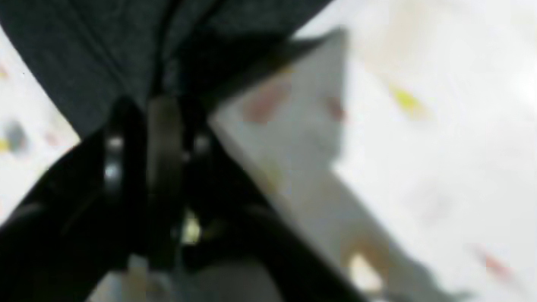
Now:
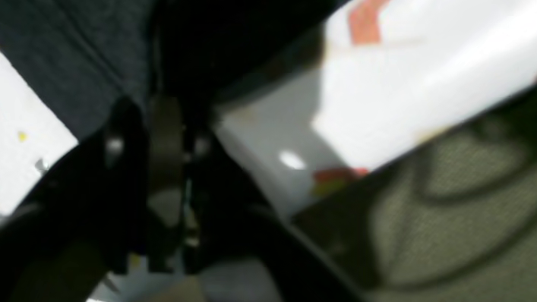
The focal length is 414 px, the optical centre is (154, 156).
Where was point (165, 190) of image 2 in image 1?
moved
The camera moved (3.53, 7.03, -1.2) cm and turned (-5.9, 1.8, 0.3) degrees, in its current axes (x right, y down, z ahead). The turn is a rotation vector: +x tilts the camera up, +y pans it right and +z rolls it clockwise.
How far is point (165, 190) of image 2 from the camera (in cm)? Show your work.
Match in image 1: it moved, so can't triangulate
Estimated depth ≈ 8.9 cm
